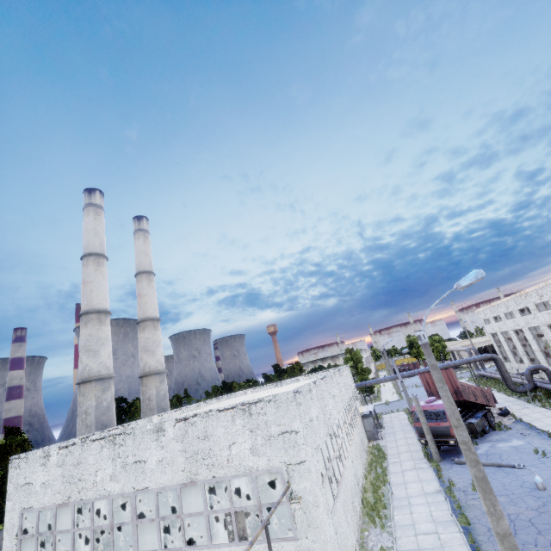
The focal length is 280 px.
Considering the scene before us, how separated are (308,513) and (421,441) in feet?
52.8

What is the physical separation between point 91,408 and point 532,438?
34.8m

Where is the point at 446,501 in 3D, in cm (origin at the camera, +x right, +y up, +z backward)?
(970, -1282, -1563)

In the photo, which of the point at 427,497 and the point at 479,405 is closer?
the point at 427,497

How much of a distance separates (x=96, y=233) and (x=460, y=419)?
33.6 meters

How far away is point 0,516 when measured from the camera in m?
18.3

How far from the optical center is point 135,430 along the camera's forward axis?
14.2 metres

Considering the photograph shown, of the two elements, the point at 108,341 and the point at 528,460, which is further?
the point at 108,341

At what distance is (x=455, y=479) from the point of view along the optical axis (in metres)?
17.6

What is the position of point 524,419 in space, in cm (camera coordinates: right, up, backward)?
(2238, -1295, -2473)

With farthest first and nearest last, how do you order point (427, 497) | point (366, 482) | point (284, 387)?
point (284, 387) > point (366, 482) > point (427, 497)

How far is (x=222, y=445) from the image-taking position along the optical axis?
12547 millimetres

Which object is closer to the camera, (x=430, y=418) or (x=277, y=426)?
(x=277, y=426)

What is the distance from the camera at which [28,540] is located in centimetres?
1612

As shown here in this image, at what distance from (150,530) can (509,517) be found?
67.1ft

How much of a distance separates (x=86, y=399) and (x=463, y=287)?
28.2m

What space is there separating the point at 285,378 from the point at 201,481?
3431 centimetres

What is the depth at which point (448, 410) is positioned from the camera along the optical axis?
26.8 ft

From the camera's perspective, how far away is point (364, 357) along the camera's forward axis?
194 feet

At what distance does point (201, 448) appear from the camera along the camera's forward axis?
506 inches

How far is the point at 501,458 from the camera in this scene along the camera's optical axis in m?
18.9

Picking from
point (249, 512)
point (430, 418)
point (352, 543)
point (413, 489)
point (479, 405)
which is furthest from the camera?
point (479, 405)

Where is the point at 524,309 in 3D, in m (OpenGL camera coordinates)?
(44.39, -6.06, -49.06)
